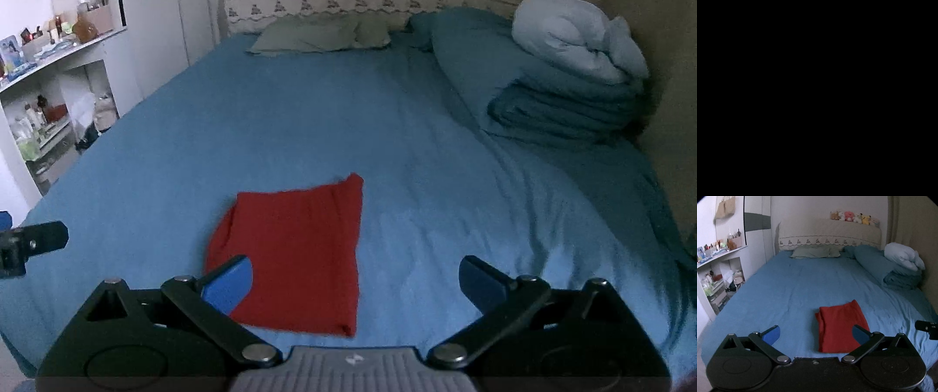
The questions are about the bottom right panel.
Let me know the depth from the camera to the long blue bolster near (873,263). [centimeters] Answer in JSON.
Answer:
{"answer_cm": 94.0}
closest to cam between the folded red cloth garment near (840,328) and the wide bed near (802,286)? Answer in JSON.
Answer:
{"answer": "folded red cloth garment"}
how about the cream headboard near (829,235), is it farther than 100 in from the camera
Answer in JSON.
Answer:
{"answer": false}
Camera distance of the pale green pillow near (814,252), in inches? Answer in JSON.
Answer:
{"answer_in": 55.2}
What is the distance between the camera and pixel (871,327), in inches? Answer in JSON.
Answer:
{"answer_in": 18.4}
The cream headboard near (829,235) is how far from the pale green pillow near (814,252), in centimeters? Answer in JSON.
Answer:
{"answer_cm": 52.0}
